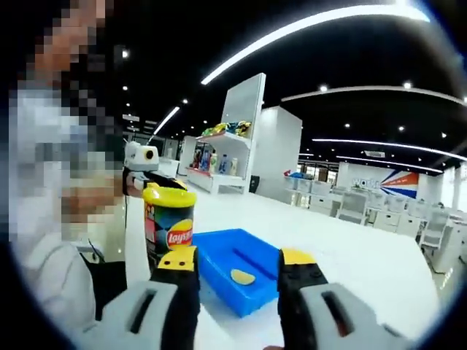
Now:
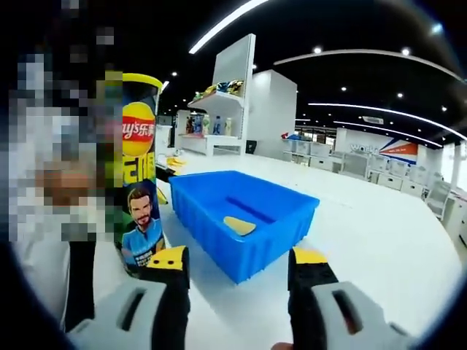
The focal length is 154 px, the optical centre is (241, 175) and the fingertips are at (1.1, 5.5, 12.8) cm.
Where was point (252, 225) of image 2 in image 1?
[252, 277]
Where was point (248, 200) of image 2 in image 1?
[249, 253]
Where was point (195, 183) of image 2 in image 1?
[207, 239]
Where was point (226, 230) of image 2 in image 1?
[232, 283]
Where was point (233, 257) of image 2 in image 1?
[237, 302]
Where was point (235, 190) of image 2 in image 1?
[239, 244]
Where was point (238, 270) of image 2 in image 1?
[241, 309]
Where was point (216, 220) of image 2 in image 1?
[223, 273]
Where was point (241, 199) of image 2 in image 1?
[243, 251]
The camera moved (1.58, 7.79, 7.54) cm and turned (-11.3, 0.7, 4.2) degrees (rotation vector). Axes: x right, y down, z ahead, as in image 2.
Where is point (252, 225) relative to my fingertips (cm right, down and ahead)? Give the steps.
Same point in image 1: (252, 277)
Lens distortion: too large to triangulate
Depth by eye ≈ 25.0 cm
Right of the camera ≈ 1.9 cm
Down from the camera ≈ 8.5 cm
From the fingertips = (right, down, depth) - fingertips = (1.9, 8.5, 25.0) - (1.1, 5.5, 12.8) = (0.8, 3.0, 12.2) cm
Would closing now pinch that exact spot? no
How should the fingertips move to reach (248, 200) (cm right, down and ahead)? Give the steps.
Same point in image 1: (249, 253)
Lens distortion: too large to triangulate
Depth by eye ≈ 33.7 cm
Right of the camera = (x - centre x) * depth / focal length = (248 - 241) * 33.7 / 154 = 1.5 cm
Down from the camera = (y - centre y) * depth / focal length = (200 - 175) * 33.7 / 154 = 5.5 cm
From the fingertips = (right, down, depth) - fingertips = (1.5, 5.5, 33.7) - (1.1, 5.5, 12.8) = (0.4, 0.0, 20.9) cm
Would closing now pinch that exact spot? no
